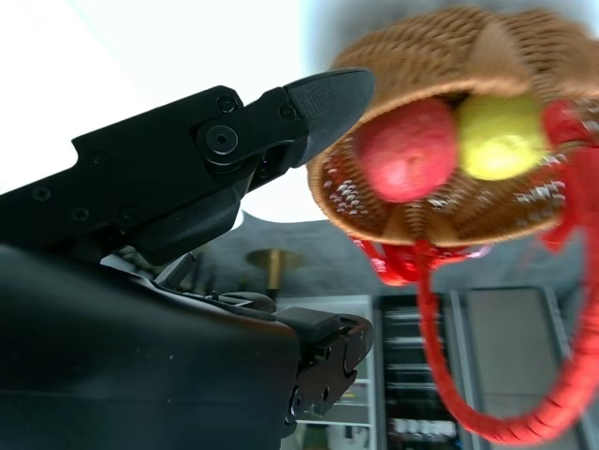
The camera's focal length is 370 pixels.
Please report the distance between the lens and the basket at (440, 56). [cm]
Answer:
about 15.6 cm
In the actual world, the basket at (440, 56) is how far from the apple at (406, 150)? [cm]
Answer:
about 6.4 cm
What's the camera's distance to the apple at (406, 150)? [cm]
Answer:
about 21.3 cm
